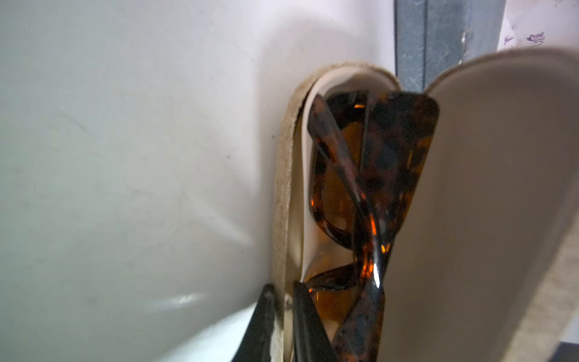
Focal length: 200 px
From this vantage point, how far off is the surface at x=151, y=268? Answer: about 64 millimeters
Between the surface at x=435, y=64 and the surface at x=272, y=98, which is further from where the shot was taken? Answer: the surface at x=435, y=64
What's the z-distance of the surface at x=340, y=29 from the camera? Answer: about 84 millimeters
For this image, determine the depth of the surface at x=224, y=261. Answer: about 80 millimeters
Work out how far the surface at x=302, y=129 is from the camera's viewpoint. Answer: about 76 millimeters
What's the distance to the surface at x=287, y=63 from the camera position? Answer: about 73 millimeters
